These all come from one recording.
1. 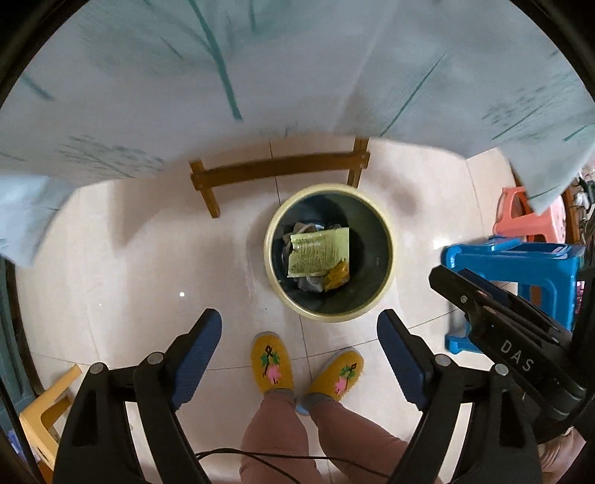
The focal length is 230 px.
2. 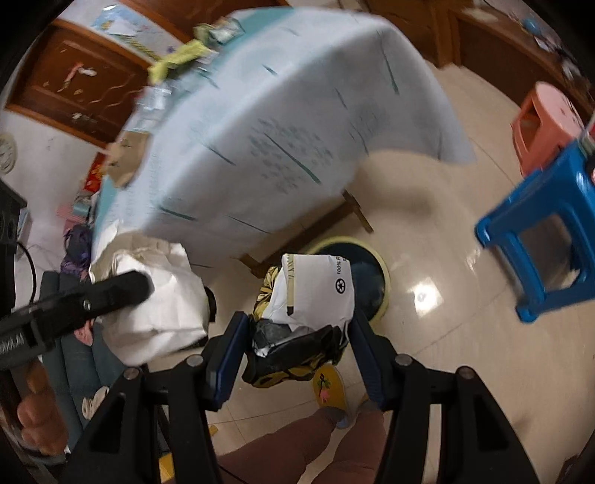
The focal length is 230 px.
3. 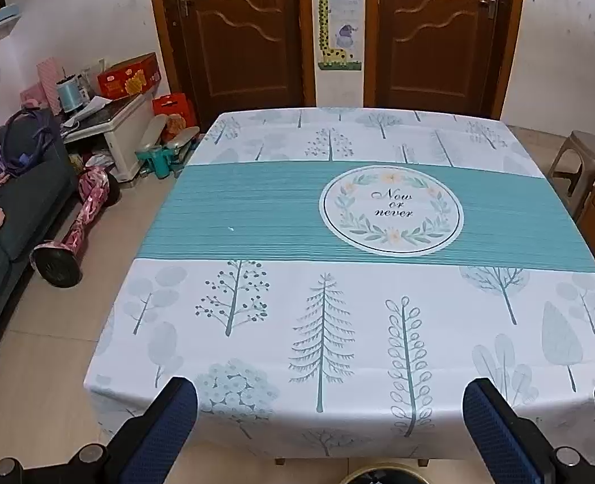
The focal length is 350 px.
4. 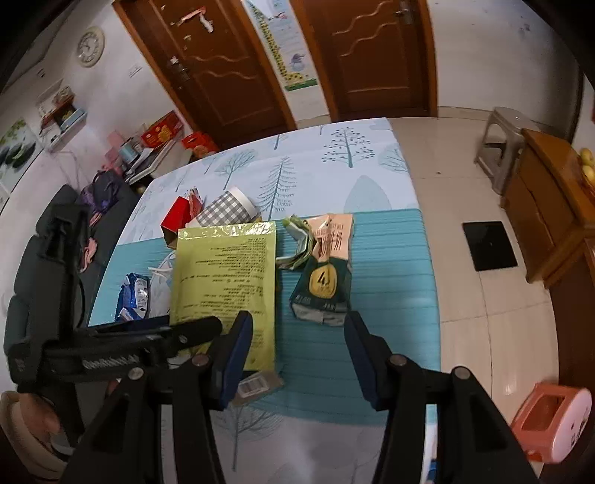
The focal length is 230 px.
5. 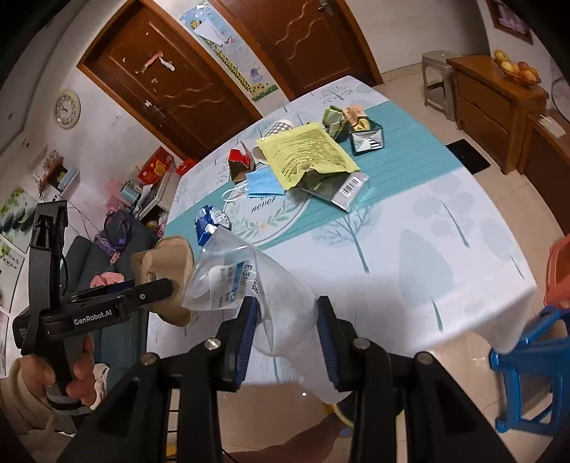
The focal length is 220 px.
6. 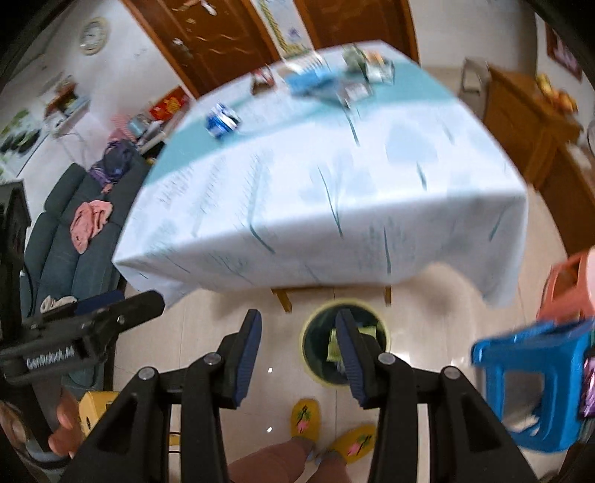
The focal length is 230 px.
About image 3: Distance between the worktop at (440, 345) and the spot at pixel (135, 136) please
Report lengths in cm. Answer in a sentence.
The distance from the worktop at (440, 345) to the spot at pixel (135, 136) is 198.4cm.
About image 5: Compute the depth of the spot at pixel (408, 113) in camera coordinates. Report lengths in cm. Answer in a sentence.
The depth of the spot at pixel (408, 113) is 117.6cm.
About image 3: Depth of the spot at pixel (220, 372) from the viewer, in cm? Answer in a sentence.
The spot at pixel (220, 372) appears at a camera distance of 31.8cm.
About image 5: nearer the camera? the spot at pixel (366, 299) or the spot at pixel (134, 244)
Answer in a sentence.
Of the spot at pixel (134, 244) and the spot at pixel (366, 299), the one nearer the lens is the spot at pixel (366, 299).
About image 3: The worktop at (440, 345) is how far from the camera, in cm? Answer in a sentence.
Along the camera's viewing axis, the worktop at (440, 345) is 31.4cm out.
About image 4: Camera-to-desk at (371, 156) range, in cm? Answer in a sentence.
The desk at (371, 156) lies at roughly 31.0cm from the camera.
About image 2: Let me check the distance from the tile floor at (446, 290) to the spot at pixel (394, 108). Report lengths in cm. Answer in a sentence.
As the crow flies, the tile floor at (446, 290) to the spot at pixel (394, 108) is 59.8cm.
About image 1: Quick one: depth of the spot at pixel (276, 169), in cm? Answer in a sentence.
Looking through the camera, the spot at pixel (276, 169) is about 47.8cm away.
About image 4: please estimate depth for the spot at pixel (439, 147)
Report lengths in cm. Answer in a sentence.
The estimated depth of the spot at pixel (439, 147) from the camera is 118.2cm.
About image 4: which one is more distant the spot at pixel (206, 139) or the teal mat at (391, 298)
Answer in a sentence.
Of the spot at pixel (206, 139) and the teal mat at (391, 298), the one farther from the camera is the spot at pixel (206, 139).
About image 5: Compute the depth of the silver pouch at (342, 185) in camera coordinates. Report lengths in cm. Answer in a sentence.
From where the picture was taken, the silver pouch at (342, 185) is about 26.7cm away.
